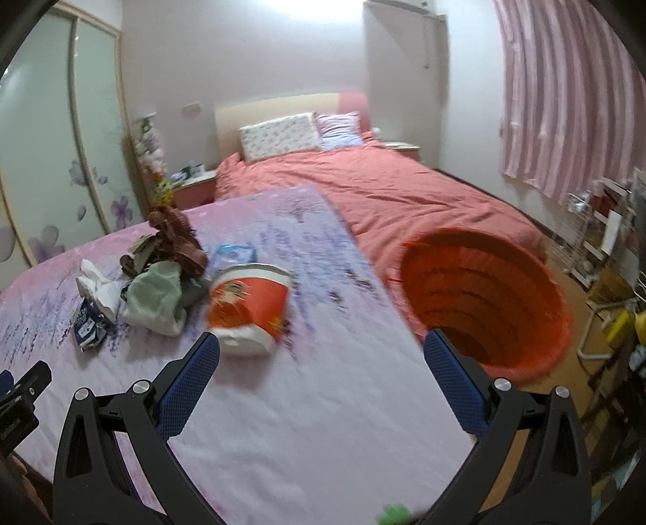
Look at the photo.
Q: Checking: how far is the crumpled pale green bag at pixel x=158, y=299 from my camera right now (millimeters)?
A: 223 mm
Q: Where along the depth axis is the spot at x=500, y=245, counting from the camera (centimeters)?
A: 34 cm
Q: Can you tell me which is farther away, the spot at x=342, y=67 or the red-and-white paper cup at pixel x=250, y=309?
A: the spot at x=342, y=67
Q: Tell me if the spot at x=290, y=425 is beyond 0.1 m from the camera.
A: yep
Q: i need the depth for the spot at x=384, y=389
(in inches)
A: 7 in
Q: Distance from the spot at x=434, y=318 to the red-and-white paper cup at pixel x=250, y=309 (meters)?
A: 0.41 m
